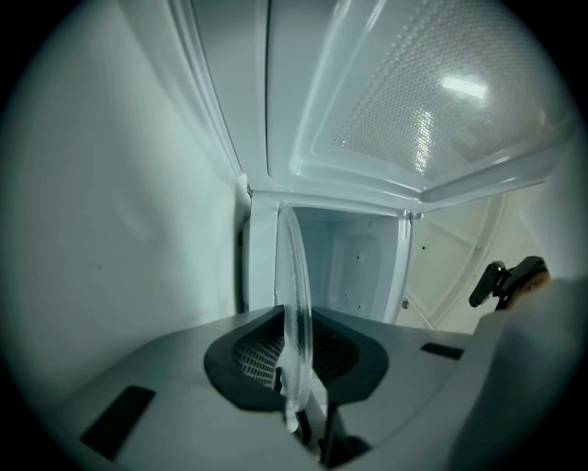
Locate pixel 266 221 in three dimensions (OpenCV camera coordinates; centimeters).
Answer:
(-2.9, -1.5, 14.3)

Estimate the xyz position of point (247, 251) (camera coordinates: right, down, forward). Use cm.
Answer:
(-5.1, 1.7, 14.6)

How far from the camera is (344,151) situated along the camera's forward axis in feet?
0.269

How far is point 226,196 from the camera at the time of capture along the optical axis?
119mm

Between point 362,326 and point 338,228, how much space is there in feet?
1.087

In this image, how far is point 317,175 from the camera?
10.1cm

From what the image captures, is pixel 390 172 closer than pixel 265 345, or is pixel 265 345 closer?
pixel 265 345

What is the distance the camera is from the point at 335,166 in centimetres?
9.8

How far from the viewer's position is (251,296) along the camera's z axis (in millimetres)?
144

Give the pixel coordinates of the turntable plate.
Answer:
(294,295)

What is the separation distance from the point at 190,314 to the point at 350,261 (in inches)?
13.46

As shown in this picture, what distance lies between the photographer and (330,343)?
67 millimetres

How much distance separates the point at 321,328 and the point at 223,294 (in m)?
0.095

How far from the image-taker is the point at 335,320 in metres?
0.074

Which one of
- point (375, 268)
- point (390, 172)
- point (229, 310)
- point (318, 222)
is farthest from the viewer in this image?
point (318, 222)

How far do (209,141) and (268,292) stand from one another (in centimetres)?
14.6

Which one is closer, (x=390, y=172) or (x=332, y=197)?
(x=390, y=172)

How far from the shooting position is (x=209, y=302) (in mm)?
91
